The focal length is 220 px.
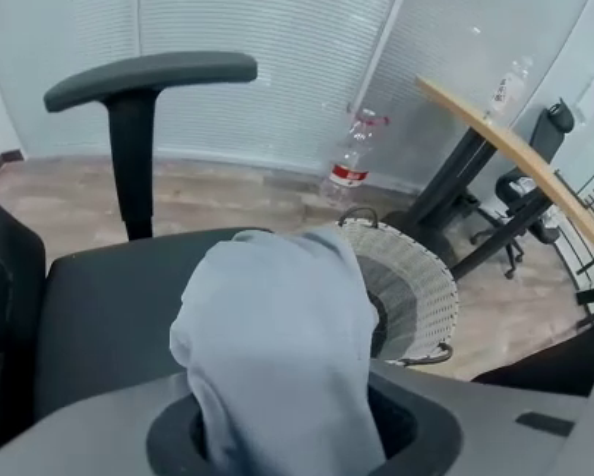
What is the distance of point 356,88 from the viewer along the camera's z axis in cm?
101.3

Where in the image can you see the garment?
[277, 337]

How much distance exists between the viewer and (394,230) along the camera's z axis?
593mm

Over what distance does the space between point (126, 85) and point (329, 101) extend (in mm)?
1118

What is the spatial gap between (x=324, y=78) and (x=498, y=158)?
1.385m

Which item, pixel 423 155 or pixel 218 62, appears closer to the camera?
pixel 218 62

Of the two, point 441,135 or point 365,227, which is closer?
point 365,227

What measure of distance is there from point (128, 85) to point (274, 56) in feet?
3.265

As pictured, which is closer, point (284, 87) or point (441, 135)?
point (284, 87)

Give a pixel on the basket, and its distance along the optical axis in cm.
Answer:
(423, 293), 62.3 cm

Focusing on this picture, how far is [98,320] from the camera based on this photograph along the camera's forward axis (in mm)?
266

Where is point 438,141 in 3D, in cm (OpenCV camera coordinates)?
(90.8, -63.5, 123.2)

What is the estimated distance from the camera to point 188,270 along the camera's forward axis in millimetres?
344

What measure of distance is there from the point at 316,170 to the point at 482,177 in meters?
1.300

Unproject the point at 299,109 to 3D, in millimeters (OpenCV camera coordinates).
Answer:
(10, -689, 1095)

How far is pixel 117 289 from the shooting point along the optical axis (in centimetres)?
29.9

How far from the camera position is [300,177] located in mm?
1355

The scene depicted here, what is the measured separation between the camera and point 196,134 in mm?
1148

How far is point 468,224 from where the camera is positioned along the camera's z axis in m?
1.527
